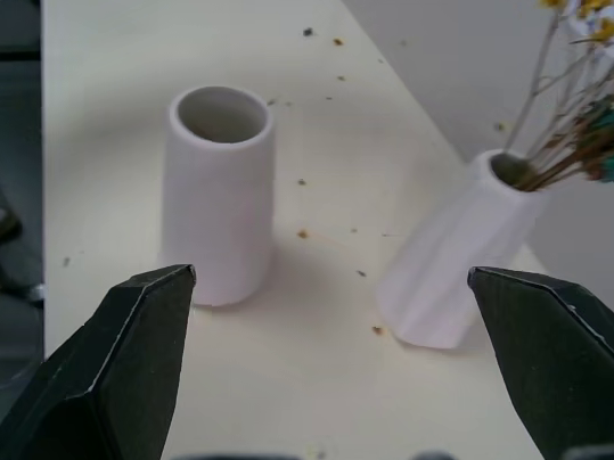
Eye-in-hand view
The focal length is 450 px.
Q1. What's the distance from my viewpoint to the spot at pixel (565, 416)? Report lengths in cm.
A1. ~7.3 centimetres

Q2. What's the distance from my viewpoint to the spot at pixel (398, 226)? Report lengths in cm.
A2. ~40.8 centimetres

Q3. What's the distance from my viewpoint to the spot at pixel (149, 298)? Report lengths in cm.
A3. ~7.5 centimetres

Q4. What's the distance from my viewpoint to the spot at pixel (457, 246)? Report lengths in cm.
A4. ~26.4 centimetres

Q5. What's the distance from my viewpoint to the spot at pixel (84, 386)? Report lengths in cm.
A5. ~5.8 centimetres

